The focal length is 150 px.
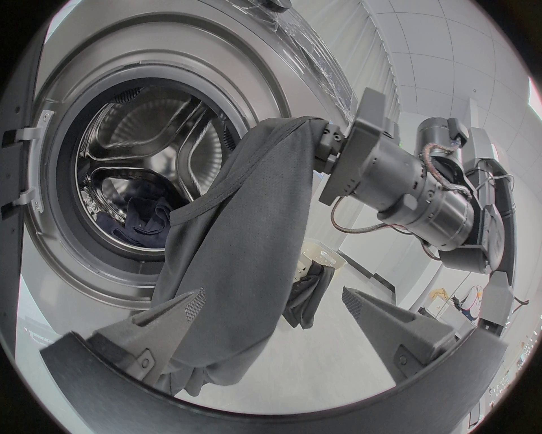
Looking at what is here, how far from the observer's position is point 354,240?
2081 mm

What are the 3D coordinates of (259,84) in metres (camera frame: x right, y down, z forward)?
(-0.016, -0.184, 0.161)

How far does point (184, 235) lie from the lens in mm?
128

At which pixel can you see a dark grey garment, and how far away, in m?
[242,226], 0.107 m

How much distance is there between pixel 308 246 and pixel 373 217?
1687 mm

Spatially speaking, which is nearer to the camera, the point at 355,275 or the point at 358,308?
the point at 358,308

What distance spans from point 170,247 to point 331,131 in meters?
0.18

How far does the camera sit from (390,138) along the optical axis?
99 mm

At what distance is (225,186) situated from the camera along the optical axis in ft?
0.38

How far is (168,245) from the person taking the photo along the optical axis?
0.13 metres

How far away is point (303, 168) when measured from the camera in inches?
3.96

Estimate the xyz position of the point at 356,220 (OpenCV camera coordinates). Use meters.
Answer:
(1.348, 0.056, 2.097)

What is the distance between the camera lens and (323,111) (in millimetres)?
227

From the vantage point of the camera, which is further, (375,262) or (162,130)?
(375,262)

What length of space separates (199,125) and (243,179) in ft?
1.31

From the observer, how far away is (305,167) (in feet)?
0.33

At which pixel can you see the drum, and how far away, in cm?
(141, 153), 30.1 cm

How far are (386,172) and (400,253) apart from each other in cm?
247.4

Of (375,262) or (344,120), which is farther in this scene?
(375,262)
